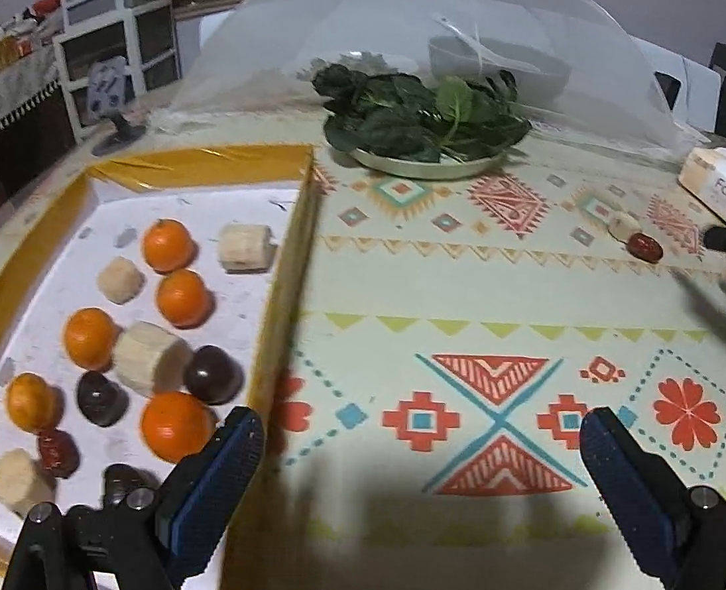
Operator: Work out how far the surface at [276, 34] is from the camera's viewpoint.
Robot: about 44.0 centimeters
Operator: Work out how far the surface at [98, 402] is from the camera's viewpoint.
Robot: about 17.5 centimeters
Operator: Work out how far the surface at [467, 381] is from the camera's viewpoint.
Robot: about 20.6 centimeters
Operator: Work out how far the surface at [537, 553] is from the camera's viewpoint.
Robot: about 14.0 centimeters
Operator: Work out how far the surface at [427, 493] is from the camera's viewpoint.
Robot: about 16.6 centimeters
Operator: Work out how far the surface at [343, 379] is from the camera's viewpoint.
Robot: about 20.9 centimeters
